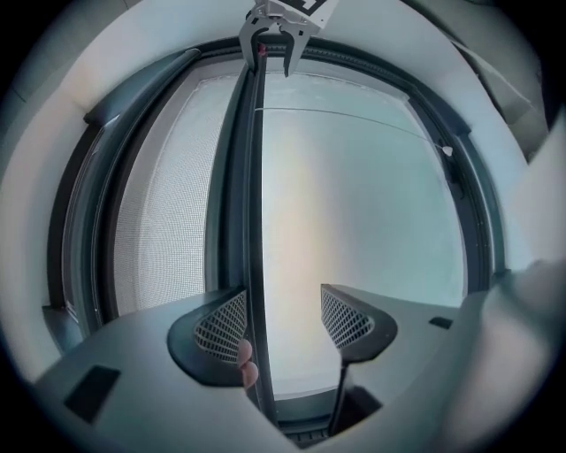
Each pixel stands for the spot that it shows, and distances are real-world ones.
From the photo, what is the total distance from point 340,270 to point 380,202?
10.4cm

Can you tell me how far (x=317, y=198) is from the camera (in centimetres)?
15.3

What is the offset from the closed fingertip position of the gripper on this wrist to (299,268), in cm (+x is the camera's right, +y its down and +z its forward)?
(1.0, -0.3, 3.8)

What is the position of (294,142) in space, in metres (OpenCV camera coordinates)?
(0.018, -0.145, 0.214)

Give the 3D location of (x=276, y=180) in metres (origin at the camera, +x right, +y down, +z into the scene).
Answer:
(-0.010, -0.063, 0.186)

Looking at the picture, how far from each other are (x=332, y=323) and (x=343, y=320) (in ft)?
0.05

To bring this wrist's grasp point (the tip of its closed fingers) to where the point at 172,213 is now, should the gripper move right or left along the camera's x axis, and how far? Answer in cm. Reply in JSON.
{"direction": "left", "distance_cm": 18.7}

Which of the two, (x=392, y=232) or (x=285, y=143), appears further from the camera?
(x=285, y=143)

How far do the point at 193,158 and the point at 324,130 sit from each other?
0.26 meters

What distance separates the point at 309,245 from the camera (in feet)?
0.48

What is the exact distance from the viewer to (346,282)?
0.460 ft

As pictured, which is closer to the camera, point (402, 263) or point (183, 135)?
point (402, 263)

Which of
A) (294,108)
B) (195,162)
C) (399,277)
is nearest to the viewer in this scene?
(399,277)

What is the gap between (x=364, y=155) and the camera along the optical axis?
218mm

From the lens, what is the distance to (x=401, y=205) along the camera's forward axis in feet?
0.51

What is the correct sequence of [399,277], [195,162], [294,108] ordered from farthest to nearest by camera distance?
[294,108], [195,162], [399,277]

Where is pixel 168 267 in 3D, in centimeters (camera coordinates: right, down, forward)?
(-17.3, 6.5, 15.9)

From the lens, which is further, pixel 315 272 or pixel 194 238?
pixel 194 238

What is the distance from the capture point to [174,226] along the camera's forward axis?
17.3 centimetres

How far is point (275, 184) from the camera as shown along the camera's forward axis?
0.19m

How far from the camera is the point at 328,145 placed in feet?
0.70

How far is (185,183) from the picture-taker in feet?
0.62

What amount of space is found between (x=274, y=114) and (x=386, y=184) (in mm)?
251

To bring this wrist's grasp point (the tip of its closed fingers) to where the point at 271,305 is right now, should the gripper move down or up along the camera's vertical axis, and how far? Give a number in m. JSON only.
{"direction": "down", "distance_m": 0.053}

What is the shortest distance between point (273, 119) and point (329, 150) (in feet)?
0.43

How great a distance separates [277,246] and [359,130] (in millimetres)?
301

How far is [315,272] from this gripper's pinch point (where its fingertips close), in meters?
0.04
